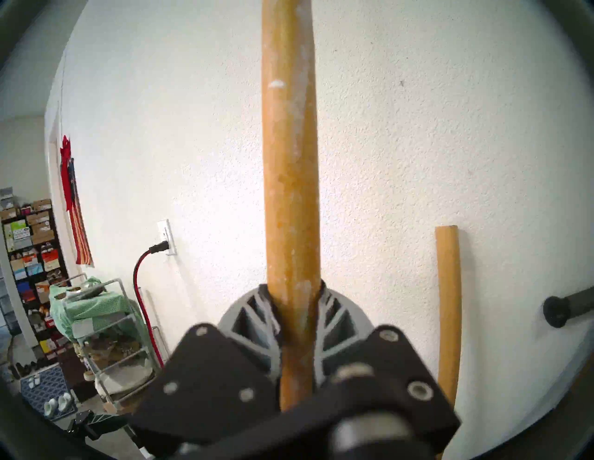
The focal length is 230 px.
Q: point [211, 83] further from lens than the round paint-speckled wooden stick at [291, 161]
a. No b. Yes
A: b
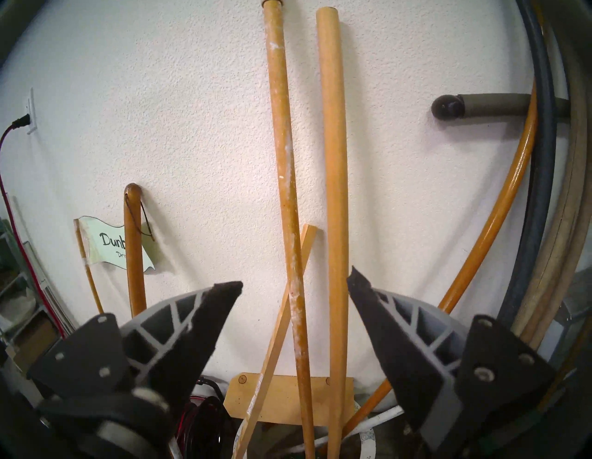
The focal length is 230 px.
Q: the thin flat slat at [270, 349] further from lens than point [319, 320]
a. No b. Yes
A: a
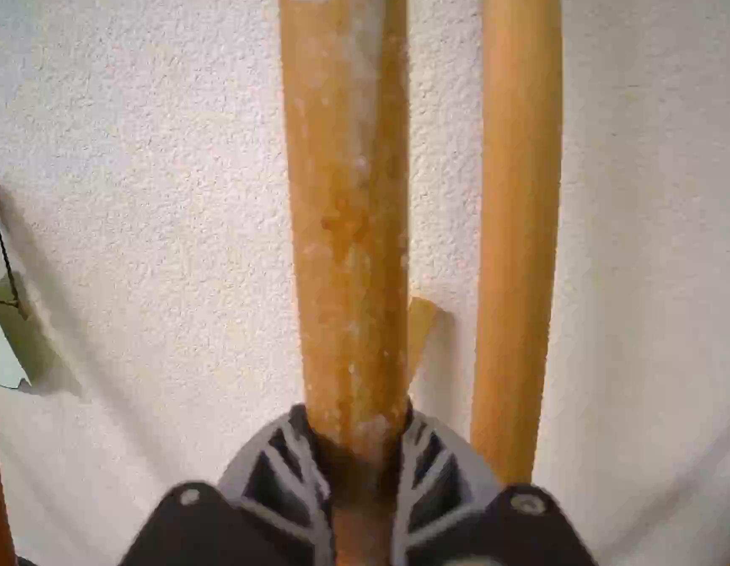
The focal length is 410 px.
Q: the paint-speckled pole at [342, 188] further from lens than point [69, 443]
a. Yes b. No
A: b
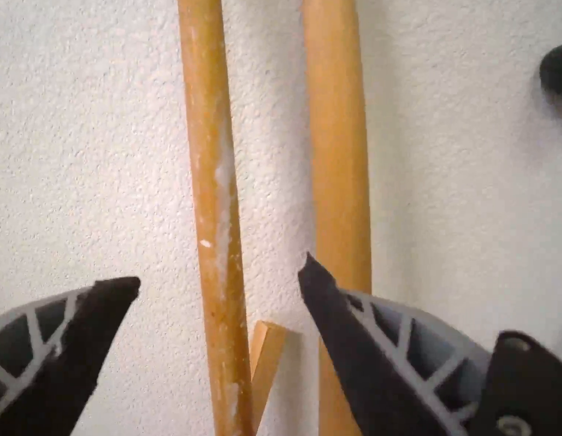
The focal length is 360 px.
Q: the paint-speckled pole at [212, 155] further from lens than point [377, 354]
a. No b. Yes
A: b
